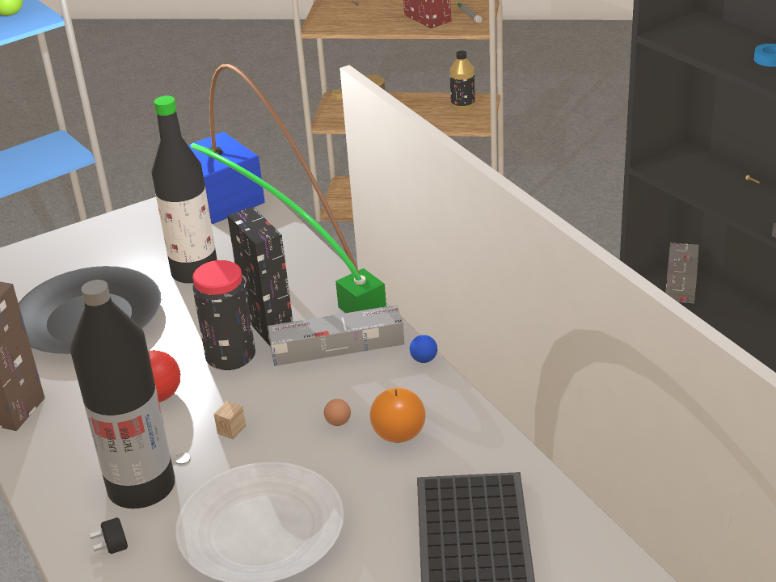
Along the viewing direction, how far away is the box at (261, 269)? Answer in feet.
5.9ft
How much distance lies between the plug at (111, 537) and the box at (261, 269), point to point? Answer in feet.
1.4ft
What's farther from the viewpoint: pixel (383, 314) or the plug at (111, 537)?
pixel (383, 314)
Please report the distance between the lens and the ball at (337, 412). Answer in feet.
5.5ft
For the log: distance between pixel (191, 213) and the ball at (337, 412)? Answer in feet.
1.4ft
